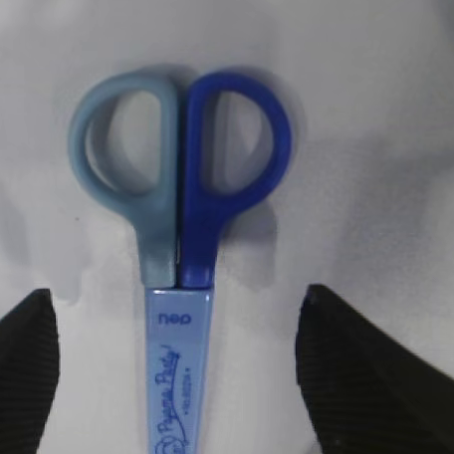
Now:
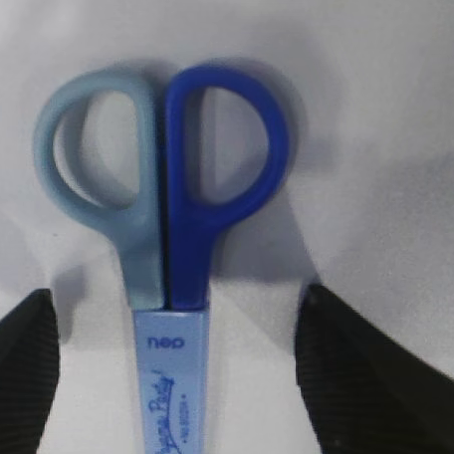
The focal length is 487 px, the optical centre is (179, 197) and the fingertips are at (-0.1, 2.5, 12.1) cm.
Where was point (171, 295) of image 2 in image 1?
[182, 274]
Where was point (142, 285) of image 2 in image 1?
[156, 265]
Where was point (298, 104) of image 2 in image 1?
[299, 108]
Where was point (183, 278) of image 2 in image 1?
[194, 259]
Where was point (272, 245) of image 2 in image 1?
[271, 232]
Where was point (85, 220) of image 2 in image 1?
[108, 204]
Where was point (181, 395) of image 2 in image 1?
[185, 369]
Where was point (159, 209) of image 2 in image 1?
[176, 197]
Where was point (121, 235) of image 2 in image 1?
[140, 219]
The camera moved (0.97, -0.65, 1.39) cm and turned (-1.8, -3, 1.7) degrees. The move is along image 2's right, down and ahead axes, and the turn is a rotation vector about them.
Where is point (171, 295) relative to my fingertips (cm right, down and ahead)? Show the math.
Match in image 1: (182, 274)
Lens distortion: small
Corrected for the turn = (182, 274) rotated by (1.8, 3, -1.7) degrees = (210, 258)
Shift in x = 210 - 171 = 39 px
Pixels from centre = 210 - 179 = 31 px
Depth = (focal length * move right - pixels from centre * move ahead) / shift = (487 * 0.97 - 31 * 1.39) / 39 = (472.39 - 43.09) / 39 = 429.3 / 39 = 11.0 cm
Right of the camera = (x - centre x) * depth / focal length = (171 - 179) * 11.0 / 487 = -0.2 cm
Down from the camera = (y - centre y) * depth / focal length = (295 - 197) * 11.0 / 487 = 2.2 cm
Offset = (right, down, depth) - fingertips = (-0.2, 2.2, 11.0) - (-0.1, 2.5, 12.1) = (-0.1, -0.3, -1.1) cm
Is that point where the fingertips would close? yes
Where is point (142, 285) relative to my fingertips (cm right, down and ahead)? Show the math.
Match in image 1: (156, 265)
Lens distortion: small
Corrected for the turn = (156, 265) rotated by (1.8, 3, -1.7) degrees = (183, 250)
Shift in x = 183 - 142 = 41 px
Pixels from centre = 183 - 179 = 4 px
Depth = (focal length * move right - pixels from centre * move ahead) / shift = (487 * 0.97 - 4 * 1.39) / 41 = (472.39 - 5.56) / 41 = 466.83 / 41 = 11.4 cm
Right of the camera = (x - centre x) * depth / focal length = (142 - 179) * 11.4 / 487 = -0.9 cm
Down from the camera = (y - centre y) * depth / focal length = (285 - 197) * 11.4 / 487 = 2.1 cm
Offset = (right, down, depth) - fingertips = (-0.9, 2.1, 11.4) - (-0.1, 2.5, 12.1) = (-0.8, -0.4, -0.7) cm
Is that point where the fingertips would close? yes
